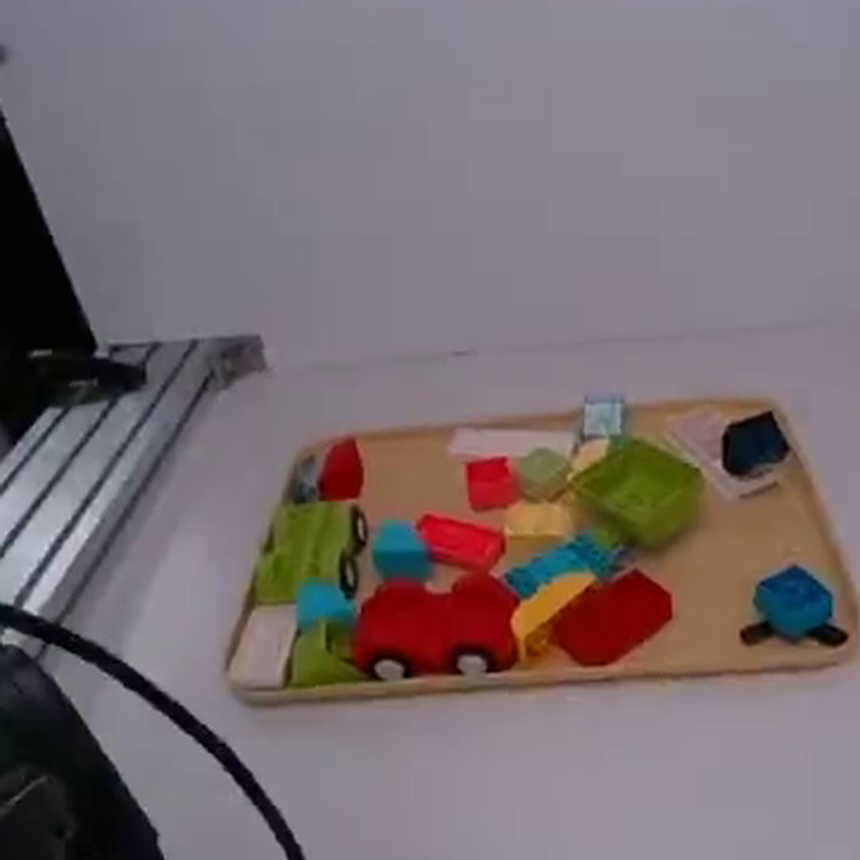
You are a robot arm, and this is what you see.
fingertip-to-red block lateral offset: 2.3 inches to the right
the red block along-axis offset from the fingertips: 14.8 inches
